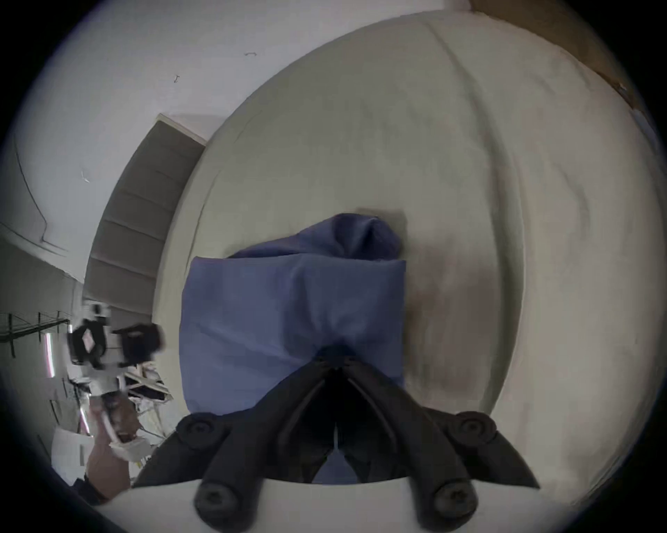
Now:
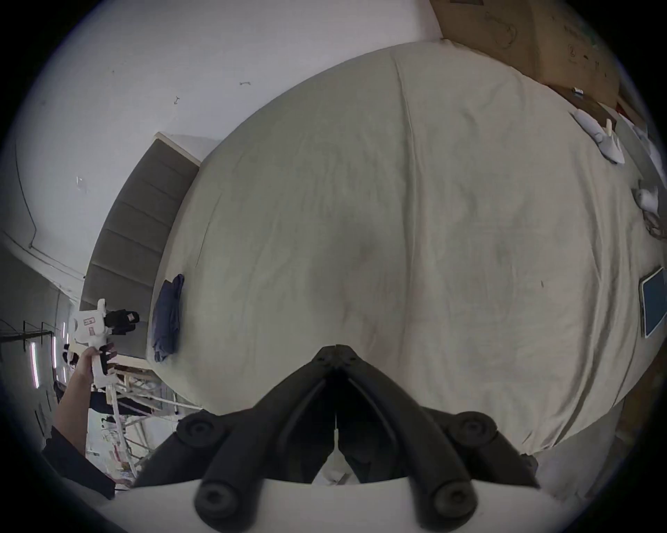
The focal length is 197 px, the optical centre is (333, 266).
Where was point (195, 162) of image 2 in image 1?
[200, 142]
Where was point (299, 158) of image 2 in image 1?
[305, 120]
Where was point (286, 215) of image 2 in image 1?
[282, 199]
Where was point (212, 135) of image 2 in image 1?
[217, 112]
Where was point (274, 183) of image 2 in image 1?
[271, 155]
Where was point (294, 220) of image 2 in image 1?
[291, 208]
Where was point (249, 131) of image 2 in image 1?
[254, 102]
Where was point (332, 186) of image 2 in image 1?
[352, 154]
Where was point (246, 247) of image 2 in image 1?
[232, 245]
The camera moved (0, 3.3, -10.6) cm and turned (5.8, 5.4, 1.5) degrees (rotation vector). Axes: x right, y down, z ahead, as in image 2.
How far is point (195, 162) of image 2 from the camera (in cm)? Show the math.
In image 1: (200, 142)
Lens distortion: too large to triangulate
Estimated depth ≈ 92.7 cm
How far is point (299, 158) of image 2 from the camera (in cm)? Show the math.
In image 1: (305, 120)
Lens distortion: too large to triangulate
Estimated depth ≈ 34.7 cm
